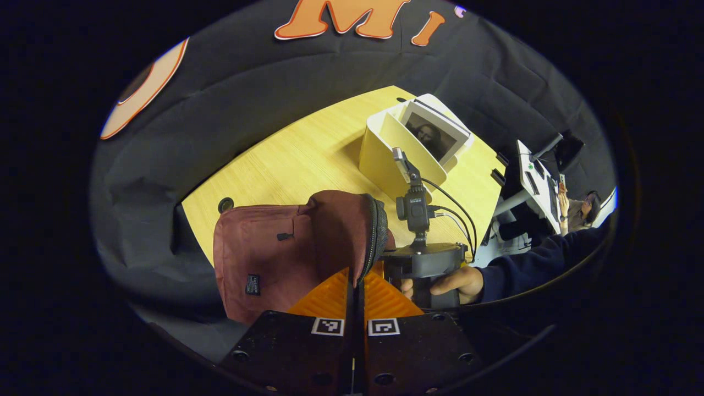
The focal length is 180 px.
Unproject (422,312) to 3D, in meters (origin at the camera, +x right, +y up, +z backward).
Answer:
(0.040, -0.070, -0.075)

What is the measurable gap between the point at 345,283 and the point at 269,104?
18.30 inches

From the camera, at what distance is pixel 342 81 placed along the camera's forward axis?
450 millimetres

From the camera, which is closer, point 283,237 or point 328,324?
point 328,324

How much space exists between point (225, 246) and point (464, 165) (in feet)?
2.661

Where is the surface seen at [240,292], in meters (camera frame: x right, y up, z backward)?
(-0.223, -0.203, -0.260)

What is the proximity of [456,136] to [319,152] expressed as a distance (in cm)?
38.1

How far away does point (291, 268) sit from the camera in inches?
12.26

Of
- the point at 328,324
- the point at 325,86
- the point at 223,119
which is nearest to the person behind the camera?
the point at 328,324

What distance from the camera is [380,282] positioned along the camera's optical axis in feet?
0.373

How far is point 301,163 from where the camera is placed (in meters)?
0.481

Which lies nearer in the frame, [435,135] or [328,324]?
[328,324]

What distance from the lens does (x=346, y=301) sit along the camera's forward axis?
9.1cm

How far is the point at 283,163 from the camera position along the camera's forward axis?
47.4 centimetres

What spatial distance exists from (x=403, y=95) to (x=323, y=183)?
718 mm

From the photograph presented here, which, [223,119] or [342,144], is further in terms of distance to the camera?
[342,144]

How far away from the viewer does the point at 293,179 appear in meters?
0.458

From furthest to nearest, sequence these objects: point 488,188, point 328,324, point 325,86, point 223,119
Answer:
1. point 488,188
2. point 325,86
3. point 223,119
4. point 328,324

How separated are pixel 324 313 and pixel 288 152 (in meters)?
0.511

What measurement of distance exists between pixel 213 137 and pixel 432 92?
1230 mm

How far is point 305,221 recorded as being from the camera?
0.354m

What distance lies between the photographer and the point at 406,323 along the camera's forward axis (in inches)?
2.42

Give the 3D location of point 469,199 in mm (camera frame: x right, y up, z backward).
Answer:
(416, 16, -516)
